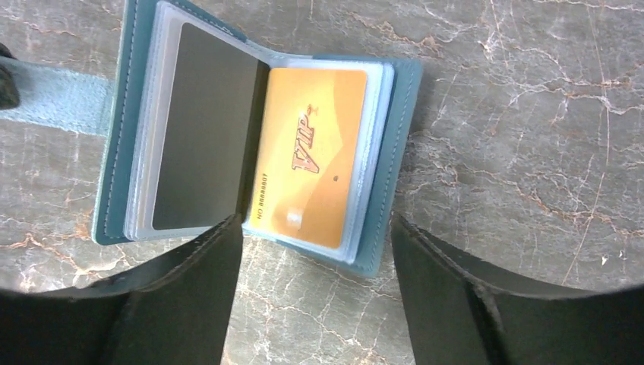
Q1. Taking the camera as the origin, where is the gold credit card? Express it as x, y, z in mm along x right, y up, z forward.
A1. (-3, 42, 158)

